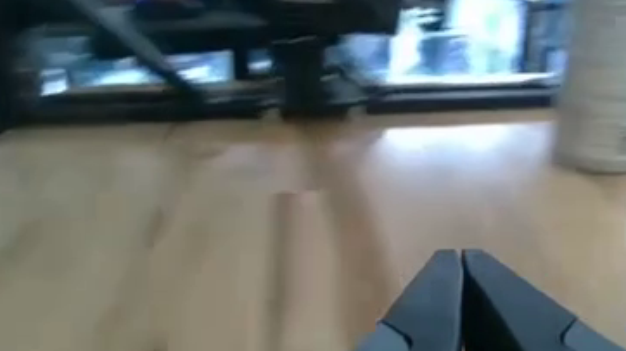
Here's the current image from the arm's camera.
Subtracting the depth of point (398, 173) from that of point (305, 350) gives -21 centimetres.
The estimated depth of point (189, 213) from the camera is 49 centimetres.
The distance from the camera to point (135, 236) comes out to 46 centimetres.
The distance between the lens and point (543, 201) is 47 centimetres.
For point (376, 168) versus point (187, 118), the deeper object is point (187, 118).
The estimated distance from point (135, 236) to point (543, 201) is 34 centimetres.
